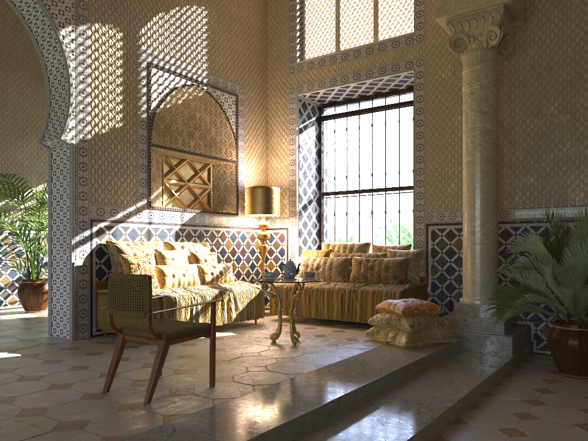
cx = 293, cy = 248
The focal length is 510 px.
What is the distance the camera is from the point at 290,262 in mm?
7809

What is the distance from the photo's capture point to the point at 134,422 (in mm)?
4242

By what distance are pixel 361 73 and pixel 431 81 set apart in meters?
1.57

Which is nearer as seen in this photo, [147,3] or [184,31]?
[147,3]

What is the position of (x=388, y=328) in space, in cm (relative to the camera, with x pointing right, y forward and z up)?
(146, 784, -123)

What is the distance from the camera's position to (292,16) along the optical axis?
1171 cm

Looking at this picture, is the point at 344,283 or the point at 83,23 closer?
the point at 83,23

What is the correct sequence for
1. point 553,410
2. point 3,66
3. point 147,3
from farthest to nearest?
point 3,66 > point 147,3 > point 553,410

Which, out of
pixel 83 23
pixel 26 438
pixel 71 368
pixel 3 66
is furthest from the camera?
pixel 3 66

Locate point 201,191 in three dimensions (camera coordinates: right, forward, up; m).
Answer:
(-1.96, 10.79, 1.22)

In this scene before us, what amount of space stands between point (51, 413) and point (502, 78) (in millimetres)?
8684

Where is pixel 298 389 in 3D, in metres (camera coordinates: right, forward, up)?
(0.04, 5.28, -1.45)

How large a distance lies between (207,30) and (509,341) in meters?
8.26

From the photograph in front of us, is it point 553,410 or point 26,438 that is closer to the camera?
point 26,438

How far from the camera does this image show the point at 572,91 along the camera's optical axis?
8.45 m

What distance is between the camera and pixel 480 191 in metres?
8.40

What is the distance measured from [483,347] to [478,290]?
96 centimetres

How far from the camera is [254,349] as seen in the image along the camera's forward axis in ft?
24.1

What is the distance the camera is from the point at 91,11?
8.32 m

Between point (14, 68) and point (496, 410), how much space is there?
12.7 metres

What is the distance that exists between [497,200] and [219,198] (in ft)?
18.5

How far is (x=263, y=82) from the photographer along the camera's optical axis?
1200cm

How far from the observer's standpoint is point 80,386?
5365 mm
